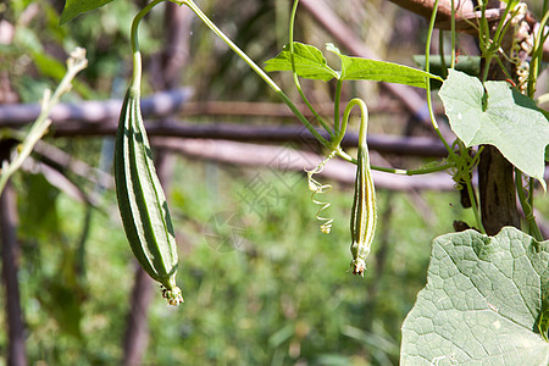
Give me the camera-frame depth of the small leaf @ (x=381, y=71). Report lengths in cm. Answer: The depth is 71 cm.
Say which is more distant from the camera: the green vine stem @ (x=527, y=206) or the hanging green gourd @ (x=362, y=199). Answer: I'd go with the green vine stem.
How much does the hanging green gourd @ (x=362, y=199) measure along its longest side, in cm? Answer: Estimated 13 cm.
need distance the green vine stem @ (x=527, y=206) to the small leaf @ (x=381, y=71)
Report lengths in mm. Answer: The distance is about 191 mm.
